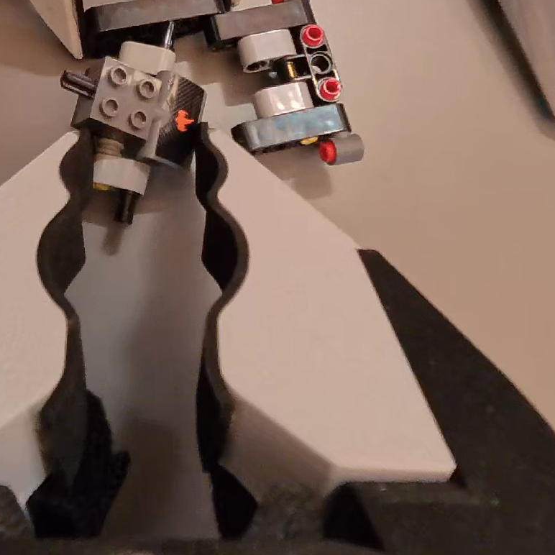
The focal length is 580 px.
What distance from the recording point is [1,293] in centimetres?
7.9

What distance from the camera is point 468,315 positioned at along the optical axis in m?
0.18

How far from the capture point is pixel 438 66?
183 millimetres

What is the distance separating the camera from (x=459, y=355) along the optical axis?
0.283ft

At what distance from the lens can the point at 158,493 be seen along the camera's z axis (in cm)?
15.3

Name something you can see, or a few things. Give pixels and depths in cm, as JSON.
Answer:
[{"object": "grey studded block assembly", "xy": [134, 103], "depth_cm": 13.2}, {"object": "beam", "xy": [149, 14], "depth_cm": 14.4}]

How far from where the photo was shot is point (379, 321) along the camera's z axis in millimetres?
88

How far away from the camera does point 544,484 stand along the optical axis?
74 mm

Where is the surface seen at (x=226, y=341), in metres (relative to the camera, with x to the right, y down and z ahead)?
(-0.008, 0.008, 0.080)

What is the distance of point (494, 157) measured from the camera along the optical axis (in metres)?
0.18
